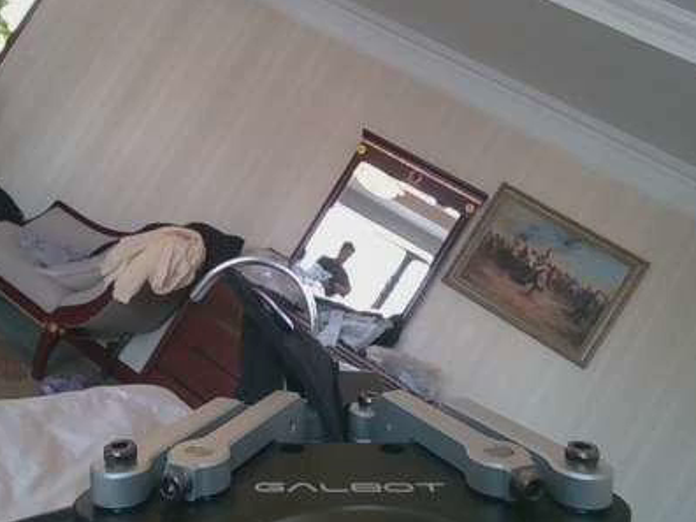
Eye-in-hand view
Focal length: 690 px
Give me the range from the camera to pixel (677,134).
3.27 m
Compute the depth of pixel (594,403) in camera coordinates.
3.49 m
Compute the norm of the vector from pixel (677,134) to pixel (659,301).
0.82 m
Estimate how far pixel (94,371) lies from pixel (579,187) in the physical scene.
2.78 m
